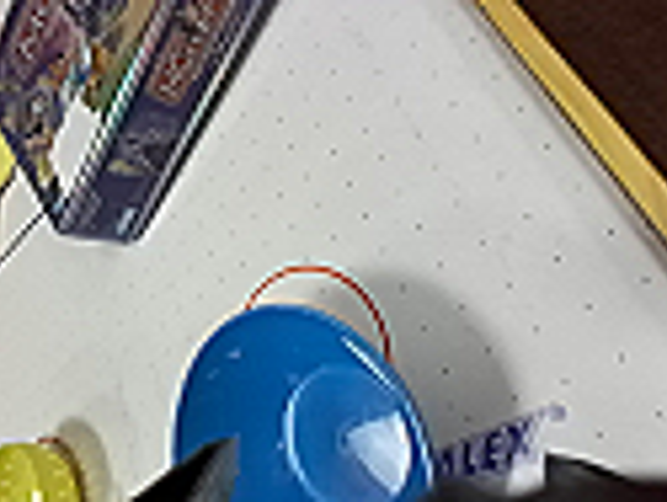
> Which is closest to the camera between point [114, 232] and the blue bowl at pixel [301, 408]?
1. the blue bowl at pixel [301, 408] 2. point [114, 232]
1
> Which is closest to the camera between point [344, 269] and point [77, 429]?
1. point [344, 269] 2. point [77, 429]
1
> Which is closest to the camera between point [146, 45] and point [642, 210]?
1. point [642, 210] 2. point [146, 45]
1
> Could you work out the distance between point [77, 429] and the blue bowl at pixel [301, 408]?
1. 27.8 cm 2. 10.1 cm 3. 6.1 cm 4. 16.7 cm
1
> At what distance from the camera does point [541, 125] appear?
1. 9.1 cm 2. 14.9 cm 3. 39.3 cm 4. 24.2 cm
4
> Compute the depth of point [536, 34] in camera coordinates.
1. 46.4 cm 2. 23.2 cm 3. 185.3 cm 4. 92.7 cm
2
> what's the real distance point [536, 34] to point [344, 269]
1. 7.3 cm 2. 74.2 cm 3. 15.8 cm 4. 34.3 cm
3
